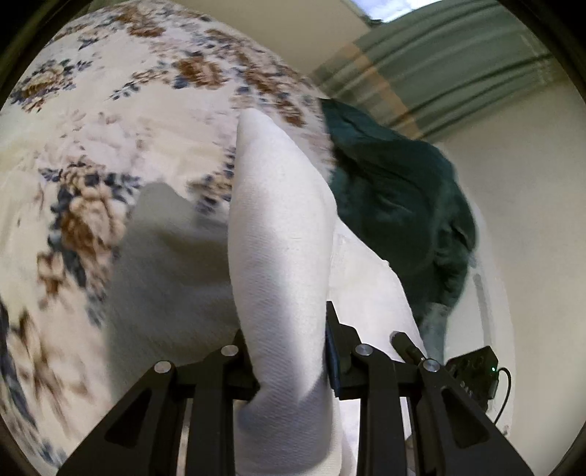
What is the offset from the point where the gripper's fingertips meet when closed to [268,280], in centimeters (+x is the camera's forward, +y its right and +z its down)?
(-4.1, -1.0, -2.1)

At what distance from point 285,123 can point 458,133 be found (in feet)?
4.446

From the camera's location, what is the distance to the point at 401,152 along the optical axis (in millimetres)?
499

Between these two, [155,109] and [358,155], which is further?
[358,155]

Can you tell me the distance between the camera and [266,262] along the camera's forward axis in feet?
0.303

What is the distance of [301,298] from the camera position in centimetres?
9.0

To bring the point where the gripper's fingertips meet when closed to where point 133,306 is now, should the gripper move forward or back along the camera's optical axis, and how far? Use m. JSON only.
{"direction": "forward", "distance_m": 0.073}

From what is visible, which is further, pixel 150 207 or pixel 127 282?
pixel 150 207

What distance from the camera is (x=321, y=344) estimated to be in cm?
8.8

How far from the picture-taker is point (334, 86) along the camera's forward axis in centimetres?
101.8

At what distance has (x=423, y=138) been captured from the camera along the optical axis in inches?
49.04

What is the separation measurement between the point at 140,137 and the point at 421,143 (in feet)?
2.079

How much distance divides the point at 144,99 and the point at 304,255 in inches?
16.88

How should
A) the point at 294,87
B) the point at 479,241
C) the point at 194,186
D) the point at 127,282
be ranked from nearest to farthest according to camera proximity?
the point at 127,282 → the point at 194,186 → the point at 294,87 → the point at 479,241

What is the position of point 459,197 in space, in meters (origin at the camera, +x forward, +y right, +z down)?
(0.620, 0.585, -0.175)

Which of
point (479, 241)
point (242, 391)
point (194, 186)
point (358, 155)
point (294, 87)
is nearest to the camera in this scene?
point (242, 391)

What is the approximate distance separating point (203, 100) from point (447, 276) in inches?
39.50

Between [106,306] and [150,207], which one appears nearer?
[106,306]

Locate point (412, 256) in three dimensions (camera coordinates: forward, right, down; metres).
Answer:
(0.540, 0.315, 0.026)

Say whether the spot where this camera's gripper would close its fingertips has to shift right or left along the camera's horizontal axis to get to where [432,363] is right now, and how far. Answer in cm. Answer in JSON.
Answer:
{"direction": "right", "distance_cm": 5.3}

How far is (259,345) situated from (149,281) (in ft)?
0.721

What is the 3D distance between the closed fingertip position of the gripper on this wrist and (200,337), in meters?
0.189

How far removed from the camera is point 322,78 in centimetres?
97.5

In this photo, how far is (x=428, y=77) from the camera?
0.859 metres

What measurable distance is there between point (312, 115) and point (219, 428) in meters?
0.871

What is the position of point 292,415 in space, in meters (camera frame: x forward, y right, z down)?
(0.070, -0.001, 0.067)

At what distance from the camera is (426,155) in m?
0.484
